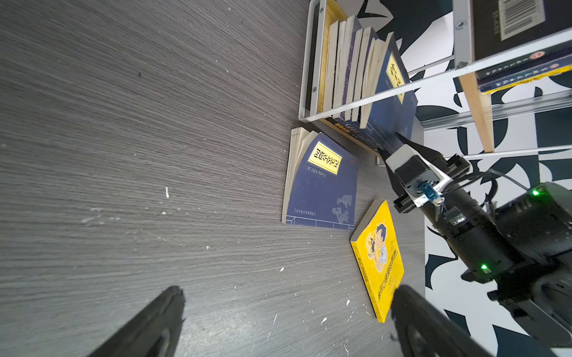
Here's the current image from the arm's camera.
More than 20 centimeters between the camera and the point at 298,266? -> yes
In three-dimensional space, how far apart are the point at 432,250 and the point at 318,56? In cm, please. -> roughly 81.4 centimeters
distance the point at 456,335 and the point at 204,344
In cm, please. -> roughly 23.8 centimeters
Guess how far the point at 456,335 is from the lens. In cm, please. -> roughly 6.3 centimeters
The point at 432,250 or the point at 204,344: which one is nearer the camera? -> the point at 204,344
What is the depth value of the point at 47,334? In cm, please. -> roughly 15.1 centimeters
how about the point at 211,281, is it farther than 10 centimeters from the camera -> yes
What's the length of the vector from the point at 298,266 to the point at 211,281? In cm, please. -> roughly 13.5 centimeters
